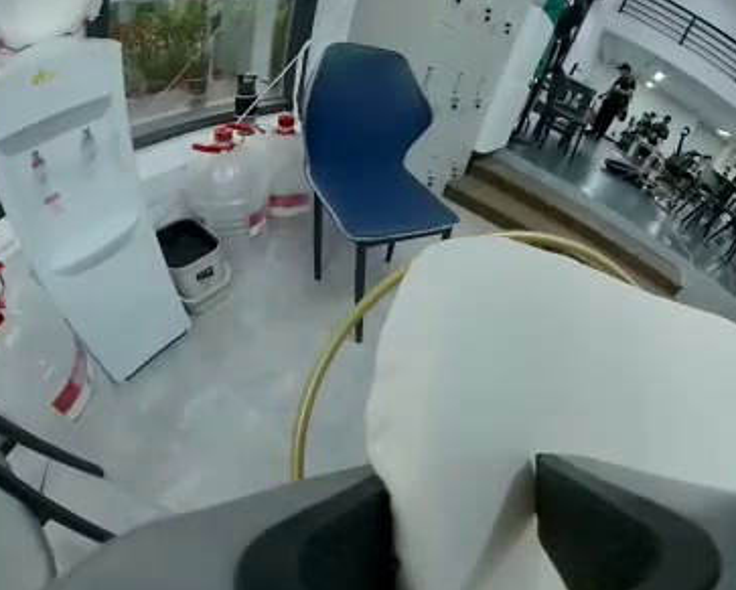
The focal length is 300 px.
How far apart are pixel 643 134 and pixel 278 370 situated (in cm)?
560.3

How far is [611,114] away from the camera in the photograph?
322.6cm

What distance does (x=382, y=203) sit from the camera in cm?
92.3

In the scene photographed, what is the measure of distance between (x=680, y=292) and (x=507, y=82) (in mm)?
2013

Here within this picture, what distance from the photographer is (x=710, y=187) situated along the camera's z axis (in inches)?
74.81

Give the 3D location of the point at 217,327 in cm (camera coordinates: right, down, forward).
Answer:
(-50.9, 10.3, 105.1)

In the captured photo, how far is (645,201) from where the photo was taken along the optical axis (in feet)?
7.615

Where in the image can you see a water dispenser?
[78,203]

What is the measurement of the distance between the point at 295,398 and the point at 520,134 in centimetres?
309.1

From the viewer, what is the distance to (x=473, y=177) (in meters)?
2.006

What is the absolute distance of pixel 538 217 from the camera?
1.772m

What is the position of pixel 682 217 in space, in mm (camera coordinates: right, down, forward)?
(3582, -1016, 2332)

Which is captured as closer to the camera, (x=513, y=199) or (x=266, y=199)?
(x=266, y=199)

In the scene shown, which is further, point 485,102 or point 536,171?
point 536,171

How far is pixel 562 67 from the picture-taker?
1987mm

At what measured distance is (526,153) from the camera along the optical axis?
2223 millimetres

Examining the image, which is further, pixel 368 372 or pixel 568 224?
pixel 568 224

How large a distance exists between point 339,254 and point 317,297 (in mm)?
270
